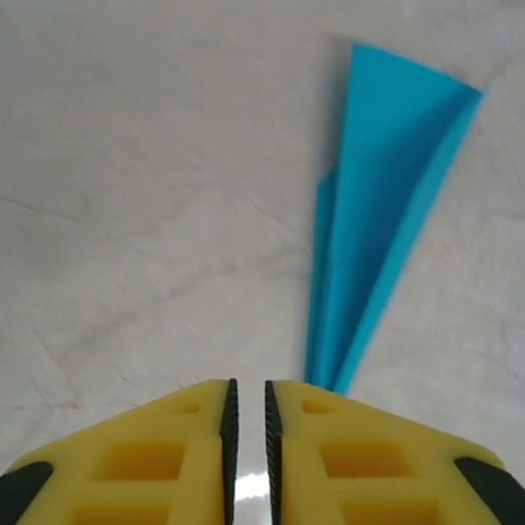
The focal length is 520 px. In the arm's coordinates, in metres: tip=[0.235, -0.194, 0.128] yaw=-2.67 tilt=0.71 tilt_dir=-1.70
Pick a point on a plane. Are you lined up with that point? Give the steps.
Plane: at (385, 210)
Where the gripper would land if it went straight down: (119, 335)
Error right in the picture ≈ 0.120 m
Error up in the picture ≈ 0.051 m
Picture right, in the arm's axes = (cos(yaw), sin(yaw)) = (cos(-2.67), sin(-2.67)) = (-0.891, -0.454)
Picture up, in the arm's axes = (-sin(yaw), cos(yaw)) = (0.454, -0.891)
Move = error right * picture right + error up * picture up = 0.120 * (-0.891, -0.454) + 0.051 * (0.454, -0.891) = (-0.084, -0.100) m
Target = tip + move = (0.235, -0.194) + (-0.084, -0.100) = (0.151, -0.294) m
Distance to move = sqrt((-0.084)^2 + (-0.100)^2) = 0.131 m
Lined up (within 0.02 m)? 0.131 >= 0.02, so no
